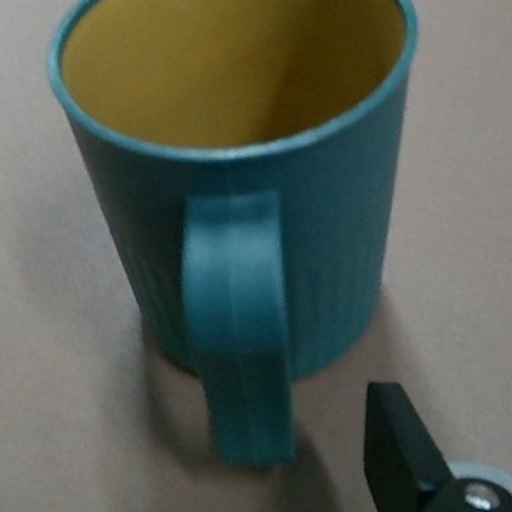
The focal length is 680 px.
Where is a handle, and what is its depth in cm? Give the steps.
Location: (234, 302)
Edge pixels: (188, 333), (286, 326)
Size in the image = sqrt((286 - 188)^2 + (333 - 326)^2) = 98 px
Real size ≈ 1.7 cm
Depth = focal length * real size / size in the image = 680 * 1.7 / 98 = 11.8 cm
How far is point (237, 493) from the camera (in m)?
0.173
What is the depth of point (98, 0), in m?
0.169
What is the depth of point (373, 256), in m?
0.175
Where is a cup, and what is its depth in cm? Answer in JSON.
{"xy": [230, 75], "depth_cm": 21.0}
